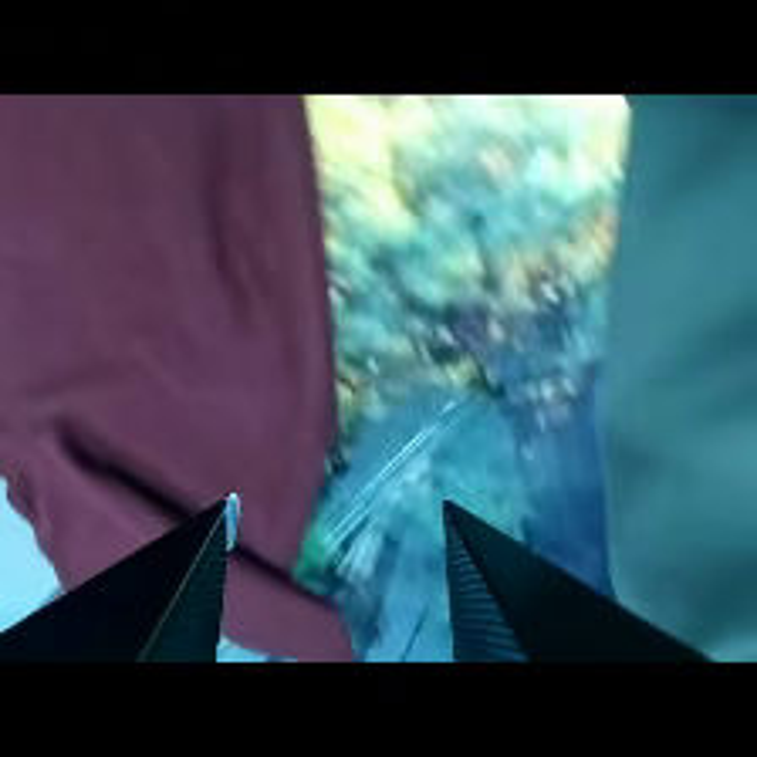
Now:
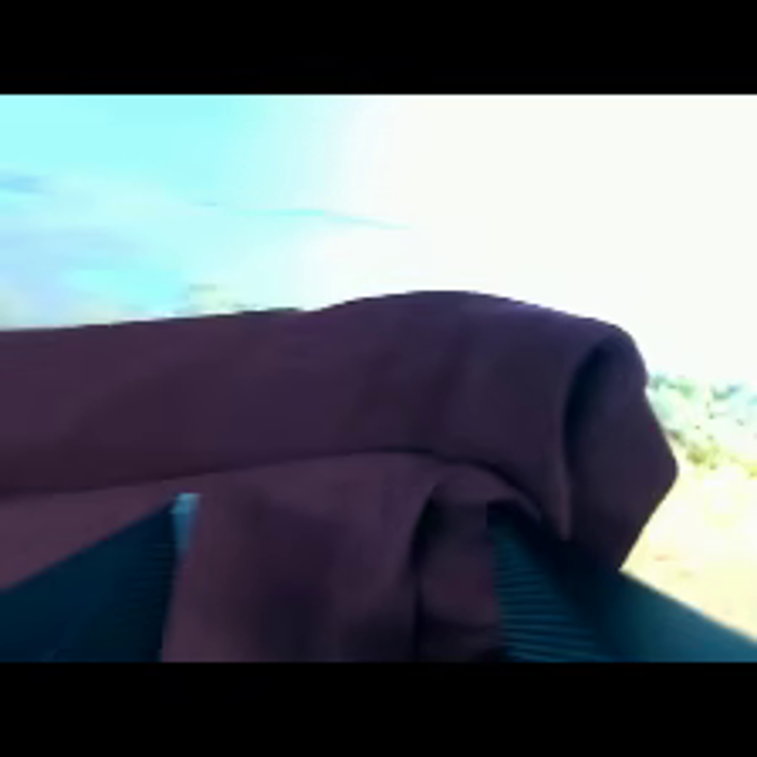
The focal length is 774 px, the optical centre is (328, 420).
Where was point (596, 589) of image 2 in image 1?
on the gripper
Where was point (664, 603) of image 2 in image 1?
on the gripper
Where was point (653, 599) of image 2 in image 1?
on the gripper
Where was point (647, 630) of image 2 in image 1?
on the gripper
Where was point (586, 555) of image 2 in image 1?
on the gripper
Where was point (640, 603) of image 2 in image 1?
on the gripper
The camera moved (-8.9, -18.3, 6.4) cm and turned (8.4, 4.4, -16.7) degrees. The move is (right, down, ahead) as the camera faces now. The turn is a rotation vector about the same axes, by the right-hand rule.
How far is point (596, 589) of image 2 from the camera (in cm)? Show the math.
Same point in image 1: it moves with the camera, so can't triangulate
Depth by eye ~ 14.4 cm
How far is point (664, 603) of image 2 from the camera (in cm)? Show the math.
Same point in image 1: it moves with the camera, so can't triangulate
Depth by eye ~ 13.9 cm
